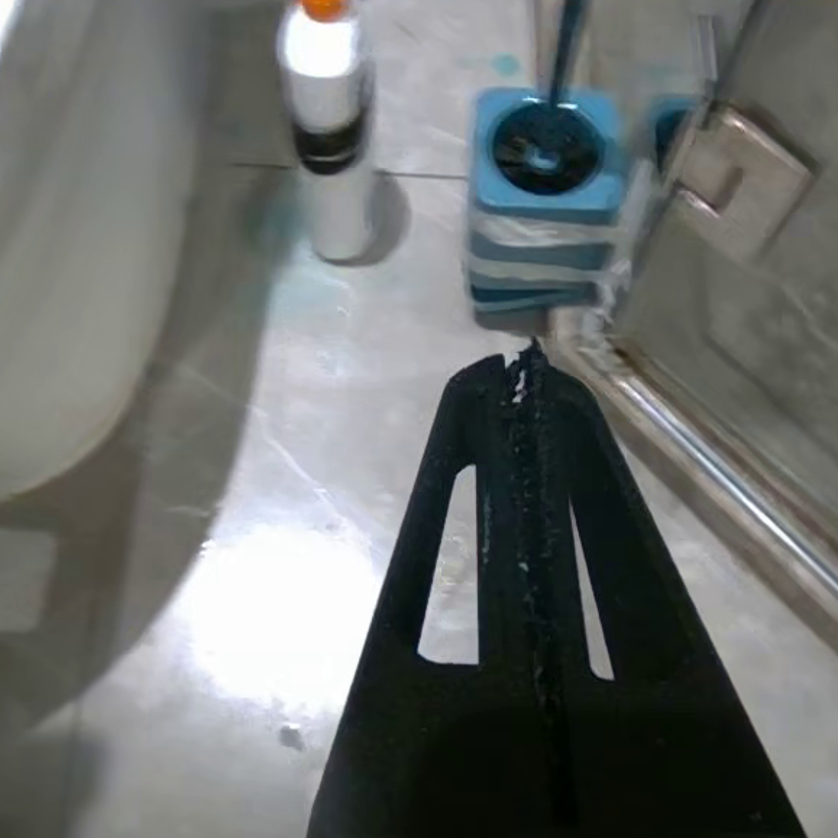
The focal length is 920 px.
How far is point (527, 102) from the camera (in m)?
0.630
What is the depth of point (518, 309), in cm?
73.1
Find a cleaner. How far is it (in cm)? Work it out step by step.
Position in the image: (324, 62)
Endpoints: (289, 113), (370, 100)
Apparent size = √((370 - 289)² + (113 - 100)²) = 82 px
Physical size ≈ 5.4 cm
Depth = focal length · physical size / apparent size = 920 · 5.4 / 82 = 60.6 cm
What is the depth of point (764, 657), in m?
0.678
